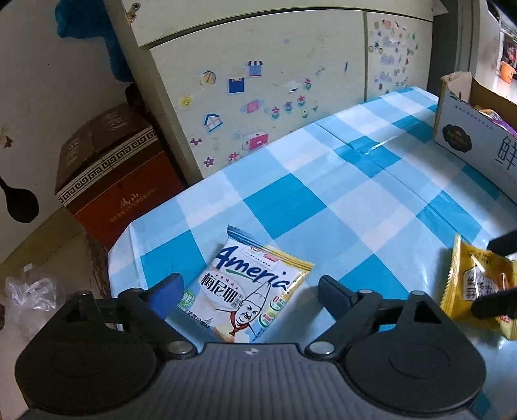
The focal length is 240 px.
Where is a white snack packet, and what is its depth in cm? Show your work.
Location: (246, 291)
Edge pixels: (219, 337), (270, 247)
Size in pixels = sqrt((270 - 219)^2 + (337 - 247)^2) = 103 px
Physical size: about 7.0 cm
Depth = focal length * physical size / size in pixels = 240 * 7.0 / 103 = 16.3 cm
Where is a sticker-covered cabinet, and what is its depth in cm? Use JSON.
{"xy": [258, 81], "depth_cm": 21.0}
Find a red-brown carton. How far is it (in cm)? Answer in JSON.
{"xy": [113, 168], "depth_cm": 35.0}
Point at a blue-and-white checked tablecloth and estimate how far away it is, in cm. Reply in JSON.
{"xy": [323, 181], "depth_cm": 21.4}
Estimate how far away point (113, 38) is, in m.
0.374
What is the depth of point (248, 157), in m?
0.255
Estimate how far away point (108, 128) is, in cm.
38.6
